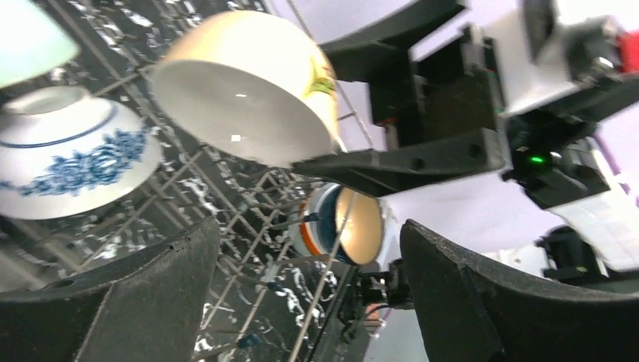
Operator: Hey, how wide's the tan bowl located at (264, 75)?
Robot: Around 10.1 cm across.
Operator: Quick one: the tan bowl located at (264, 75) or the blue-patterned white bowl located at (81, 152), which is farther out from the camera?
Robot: My answer is the blue-patterned white bowl.
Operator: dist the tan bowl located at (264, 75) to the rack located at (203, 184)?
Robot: Best guess: 31.1 cm.
